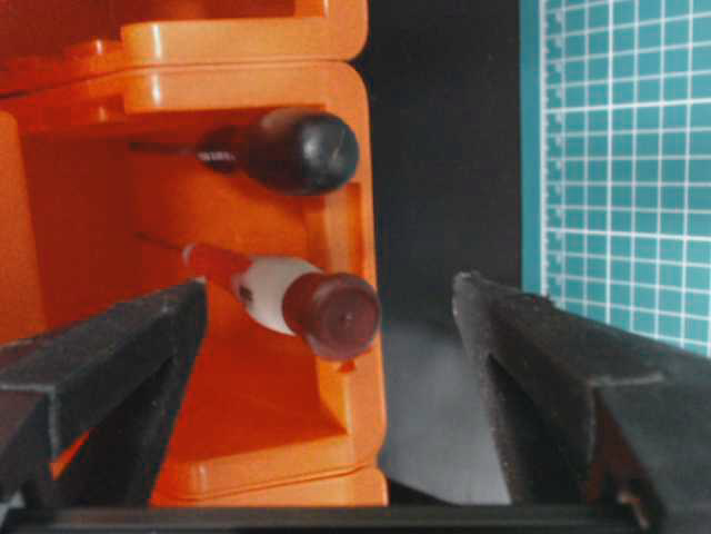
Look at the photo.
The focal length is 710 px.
The point at (163, 225) vs the container rack near (250, 67): is the first one nearer the camera?
[A] Yes
[B] No
[B] No

The point at (467, 139) vs the point at (352, 181): is the first one nearer the camera?
[A] Yes
[B] No
[B] No

The point at (357, 118) vs the point at (481, 68): is the first one nearer the camera?
[A] No
[B] Yes
[B] Yes

The point at (71, 214) vs the point at (360, 455): is the first one nearer the camera?
[A] Yes
[B] No
[B] No

How far are the point at (352, 181) and the container rack near (250, 67) from each other?
[A] 60 mm
[B] 39 mm
[B] 39 mm

So how far is the point at (71, 214) from the point at (360, 455)?
[A] 347 mm
[B] 113 mm
[C] 239 mm
[D] 164 mm
[D] 164 mm

